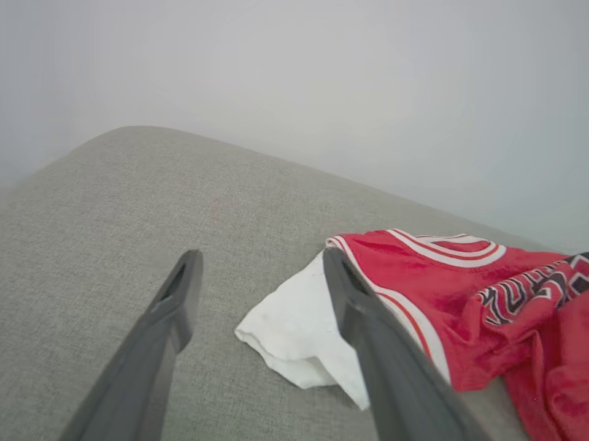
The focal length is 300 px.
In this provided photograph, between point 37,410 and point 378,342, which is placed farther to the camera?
point 37,410

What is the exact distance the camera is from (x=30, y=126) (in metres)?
0.588

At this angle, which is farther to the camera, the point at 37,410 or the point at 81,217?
the point at 81,217

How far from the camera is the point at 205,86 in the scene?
20.96 inches

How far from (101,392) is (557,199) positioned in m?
0.839

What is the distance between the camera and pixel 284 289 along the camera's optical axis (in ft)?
0.748

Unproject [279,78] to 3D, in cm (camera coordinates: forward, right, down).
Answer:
(52.3, -2.6, -25.1)

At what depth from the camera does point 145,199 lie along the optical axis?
0.291m

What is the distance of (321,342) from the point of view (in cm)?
19.9

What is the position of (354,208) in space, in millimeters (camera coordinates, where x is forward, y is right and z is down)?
(363, 70, -14)

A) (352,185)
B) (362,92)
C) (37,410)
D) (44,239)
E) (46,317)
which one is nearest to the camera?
(37,410)

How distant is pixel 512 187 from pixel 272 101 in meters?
0.513

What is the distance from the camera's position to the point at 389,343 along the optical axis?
67 mm

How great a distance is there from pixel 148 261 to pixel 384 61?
1.576 feet

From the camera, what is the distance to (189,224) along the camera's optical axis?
278 mm

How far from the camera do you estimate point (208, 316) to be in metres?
0.214

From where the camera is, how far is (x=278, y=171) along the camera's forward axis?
0.396 metres

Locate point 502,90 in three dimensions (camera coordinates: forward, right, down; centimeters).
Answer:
(52.6, 35.1, -22.1)

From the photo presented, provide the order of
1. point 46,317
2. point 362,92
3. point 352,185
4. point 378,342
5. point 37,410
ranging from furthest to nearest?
point 362,92, point 352,185, point 46,317, point 37,410, point 378,342

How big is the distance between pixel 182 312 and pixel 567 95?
2.315ft

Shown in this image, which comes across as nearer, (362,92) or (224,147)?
(224,147)

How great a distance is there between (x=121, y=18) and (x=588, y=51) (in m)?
0.756
